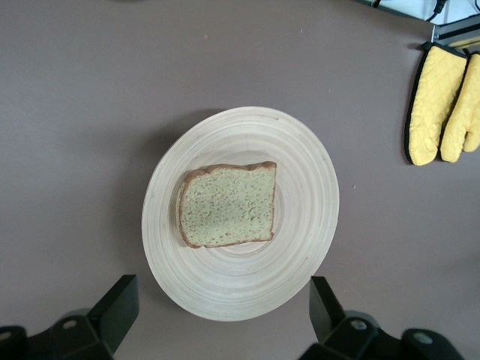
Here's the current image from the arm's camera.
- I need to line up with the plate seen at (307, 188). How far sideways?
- 11.2 centimetres to the right
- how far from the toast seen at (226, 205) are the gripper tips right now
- 22.7 centimetres
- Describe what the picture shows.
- A slice of bread sits on a round, pale plate on a grey surface, with black gripper fingers at the bottom and yellow gloves or mitts at the upper right.
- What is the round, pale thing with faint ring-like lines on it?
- It is a plate.
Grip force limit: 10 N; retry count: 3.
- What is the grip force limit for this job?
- 10 N
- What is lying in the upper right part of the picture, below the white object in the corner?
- yellow gloves or mitts
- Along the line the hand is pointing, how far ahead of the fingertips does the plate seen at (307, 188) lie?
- 29.3 centimetres
